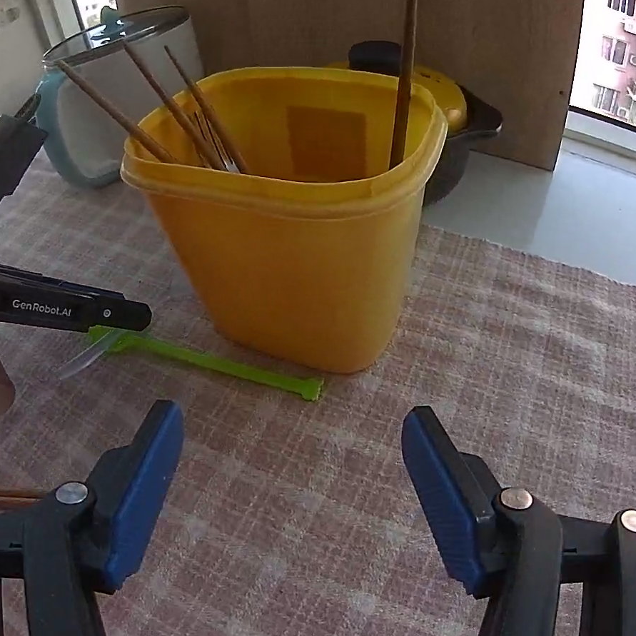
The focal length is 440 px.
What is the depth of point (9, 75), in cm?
60.3
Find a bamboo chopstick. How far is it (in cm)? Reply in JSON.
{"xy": [209, 111], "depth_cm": 23.0}
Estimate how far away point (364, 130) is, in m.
0.239
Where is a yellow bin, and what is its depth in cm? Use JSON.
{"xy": [296, 253], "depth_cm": 17.8}
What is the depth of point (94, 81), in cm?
35.2
